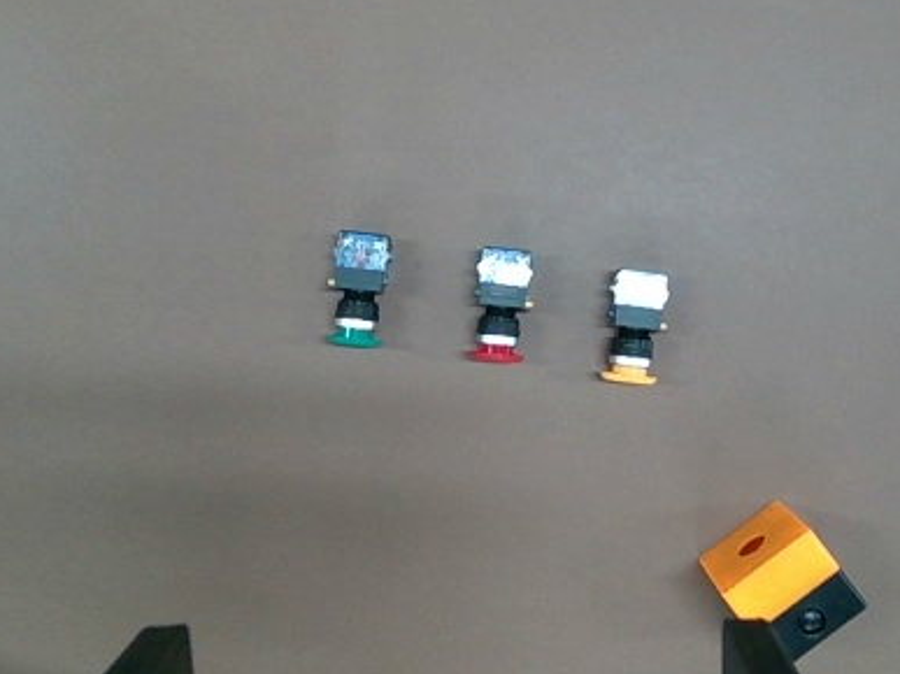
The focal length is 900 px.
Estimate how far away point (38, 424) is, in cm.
64.0
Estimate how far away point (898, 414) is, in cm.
64.7
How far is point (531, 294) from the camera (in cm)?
64.0
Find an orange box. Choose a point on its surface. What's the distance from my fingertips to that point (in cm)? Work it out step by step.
Where the fingertips would meet: pixel (457, 637), depth ≈ 16.4 cm
Orange box: pixel (773, 561), depth ≈ 57.3 cm
Forward = object depth − fingertip depth = 57.3 − 16.4 = 40.9 cm
Right of the fingertips ≈ 17.4 cm
Down from the fingertips ≈ 10.1 cm
Total distance = √(forward² + right² + down²) = √(40.9² + 17.4² + 10.1²) = 45.6 cm
